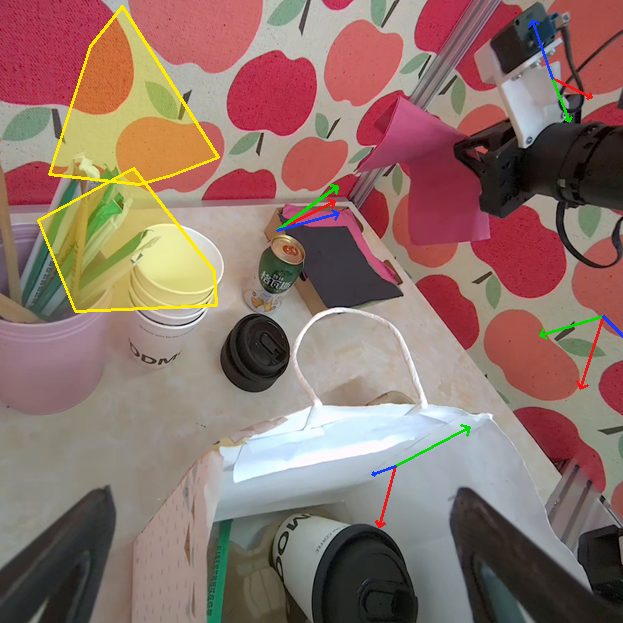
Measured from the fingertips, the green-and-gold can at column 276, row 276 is 41.5 cm away.
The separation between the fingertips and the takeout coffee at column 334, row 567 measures 22.6 cm.
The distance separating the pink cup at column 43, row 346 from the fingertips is 26.7 cm.
